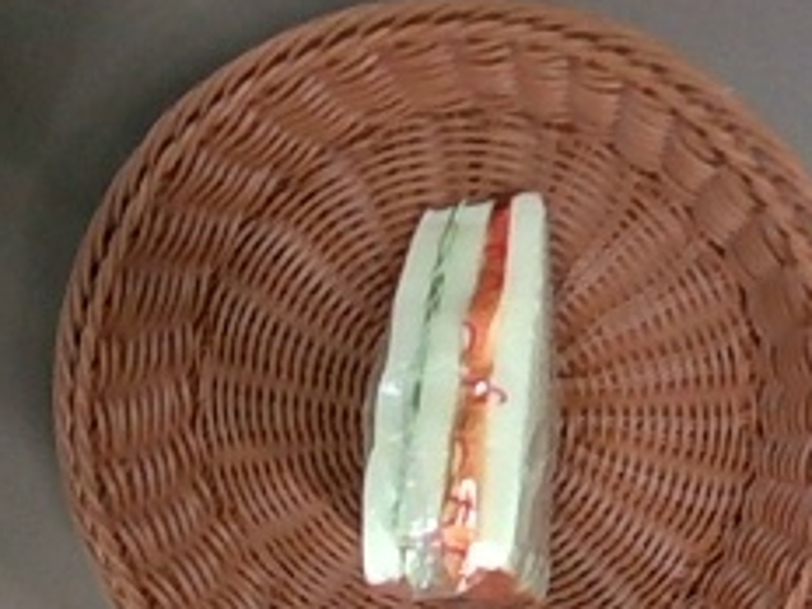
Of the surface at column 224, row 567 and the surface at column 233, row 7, the surface at column 224, row 567 is higher.
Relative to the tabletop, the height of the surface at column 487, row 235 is 0.043 metres.
